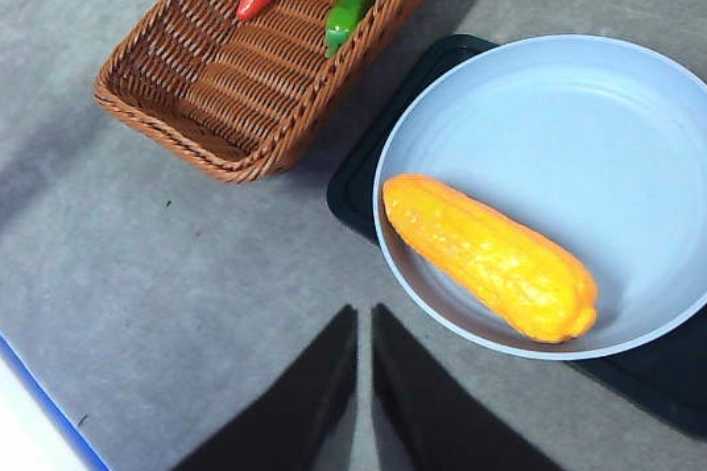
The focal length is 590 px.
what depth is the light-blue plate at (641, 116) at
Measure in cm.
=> 35.0 centimetres
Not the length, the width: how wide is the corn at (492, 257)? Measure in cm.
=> 4.3 centimetres
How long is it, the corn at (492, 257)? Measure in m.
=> 0.137 metres
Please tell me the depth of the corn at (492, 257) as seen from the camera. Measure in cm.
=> 29.8 centimetres
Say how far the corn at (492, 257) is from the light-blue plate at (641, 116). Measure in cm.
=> 13.5 centimetres
